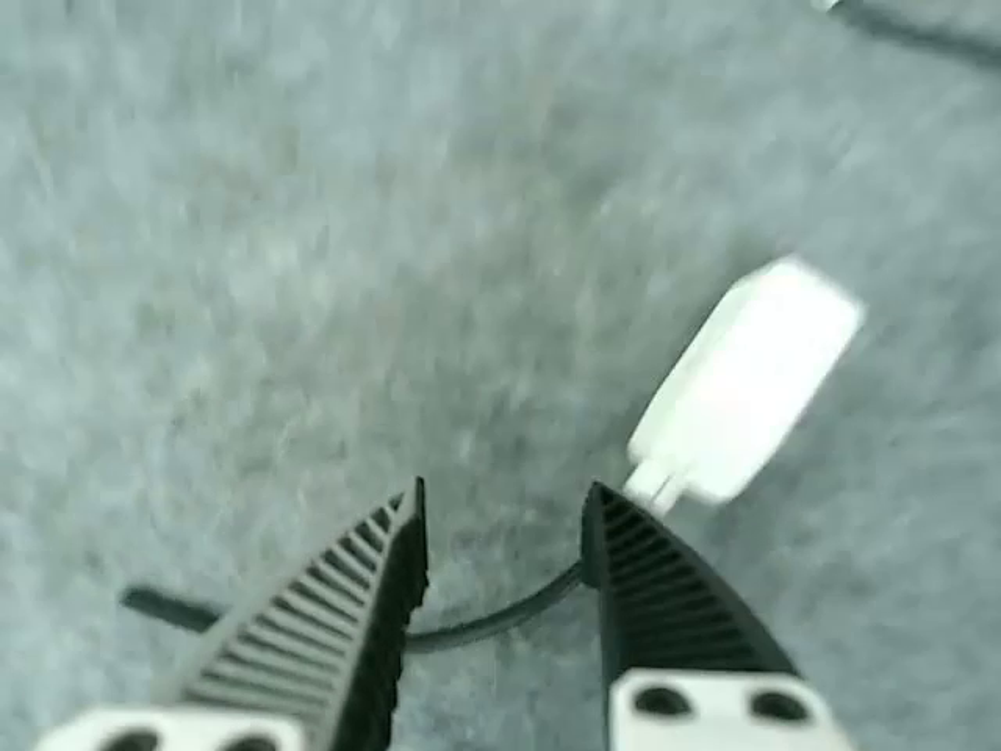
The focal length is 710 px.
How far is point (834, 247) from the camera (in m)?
0.17
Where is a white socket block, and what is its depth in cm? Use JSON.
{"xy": [749, 384], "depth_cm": 14.5}
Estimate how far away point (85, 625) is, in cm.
16.0
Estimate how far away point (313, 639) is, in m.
0.09
